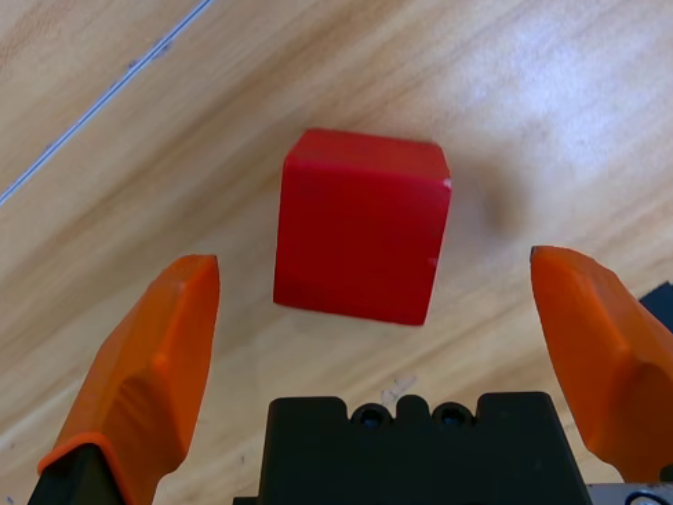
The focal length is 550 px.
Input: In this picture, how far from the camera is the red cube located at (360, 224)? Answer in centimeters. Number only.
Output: 13.1
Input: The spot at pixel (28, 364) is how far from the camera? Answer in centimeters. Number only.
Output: 21.1
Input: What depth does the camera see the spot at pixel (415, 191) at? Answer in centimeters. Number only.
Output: 12.6
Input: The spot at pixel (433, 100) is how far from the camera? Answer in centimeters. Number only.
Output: 15.5
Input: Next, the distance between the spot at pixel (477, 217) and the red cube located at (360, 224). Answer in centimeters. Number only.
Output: 5.4
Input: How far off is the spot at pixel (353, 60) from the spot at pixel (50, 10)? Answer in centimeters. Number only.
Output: 8.9
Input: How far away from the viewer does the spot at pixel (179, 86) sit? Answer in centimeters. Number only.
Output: 16.1
